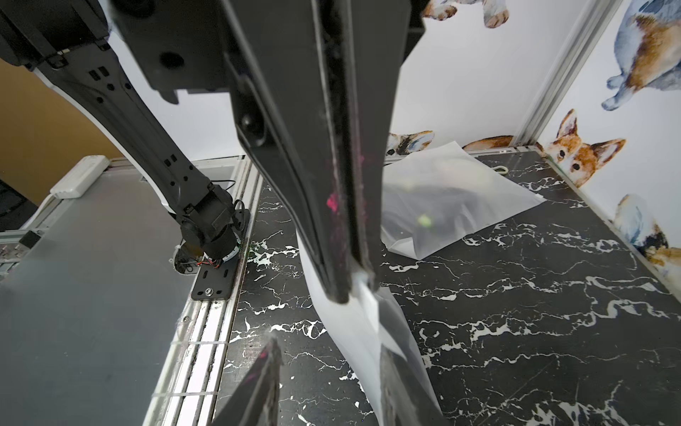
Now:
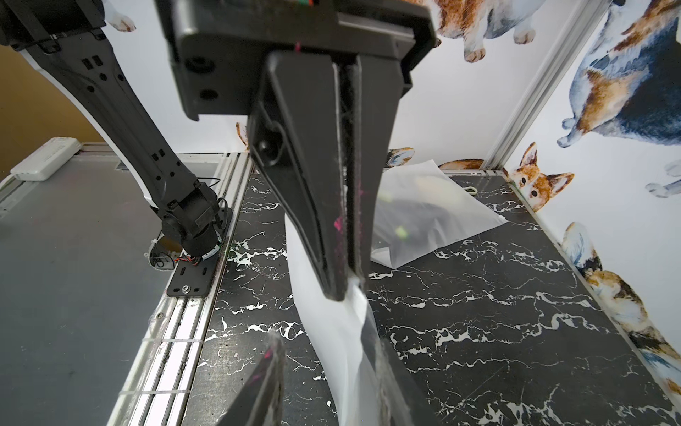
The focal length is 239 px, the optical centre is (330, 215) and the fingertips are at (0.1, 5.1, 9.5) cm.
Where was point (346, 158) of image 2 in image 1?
[336, 110]
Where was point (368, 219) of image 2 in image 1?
[374, 196]
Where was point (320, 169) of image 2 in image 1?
[302, 131]
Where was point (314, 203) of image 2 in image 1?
[300, 178]
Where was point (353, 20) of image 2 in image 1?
out of view
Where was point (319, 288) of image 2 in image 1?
[320, 286]
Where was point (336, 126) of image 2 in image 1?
[319, 68]
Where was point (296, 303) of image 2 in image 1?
[313, 301]
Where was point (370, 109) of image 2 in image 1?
[363, 41]
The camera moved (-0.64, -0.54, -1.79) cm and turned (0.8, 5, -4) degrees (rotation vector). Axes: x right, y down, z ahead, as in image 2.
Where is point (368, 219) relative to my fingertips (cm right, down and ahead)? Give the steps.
In image 1: (374, 196)
Lens distortion: small
Corrected for the turn = (374, 196) rotated by (-0.8, -5, 4) degrees = (354, 202)
Disparity in y = 202 - 219 = -17 px
Pixels from centre = 202 - 215 = -13 px
Depth = (focal length × move down - pixels from centre × move ahead) / disparity = (239 × (-0.54) - (-13) × (-1.79)) / (-17) = (-129.06 - 23.27) / (-17) = -152.33 / (-17) = 9.0 cm
Right of the camera = (x - centre x) × depth / focal length = (368 - 330) × 9.0 / 239 = 1.4 cm
Down from the camera = (y - centre y) × depth / focal length = (219 - 215) × 9.0 / 239 = 0.2 cm
Offset = (right, down, depth) - fingertips = (1.4, 0.2, 9.0) - (0.1, 5.1, 9.5) = (1.3, -4.9, -0.5) cm
Between the fingers? no
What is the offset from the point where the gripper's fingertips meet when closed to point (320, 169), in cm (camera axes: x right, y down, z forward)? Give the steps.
In image 1: (302, 131)
Lens distortion: small
Corrected for the turn = (302, 131) rotated by (-0.8, -5, 4) degrees = (287, 131)
Disparity in y = 131 - 169 = -38 px
Pixels from centre = 131 - 215 = -84 px
Depth = (focal length × move down - pixels from centre × move ahead) / disparity = (239 × (-0.54) - (-84) × (-1.79)) / (-38) = (-129.06 - 150.36) / (-38) = -279.42 / (-38) = 7.4 cm
Right of the camera = (x - centre x) × depth / focal length = (320 - 330) × 7.4 / 239 = -0.3 cm
Down from the camera = (y - centre y) × depth / focal length = (169 - 215) × 7.4 / 239 = -1.4 cm
Offset = (right, down, depth) - fingertips = (-0.3, -1.4, 7.4) - (0.1, 5.1, 9.5) = (-0.4, -6.5, -2.1) cm
Between the fingers? no
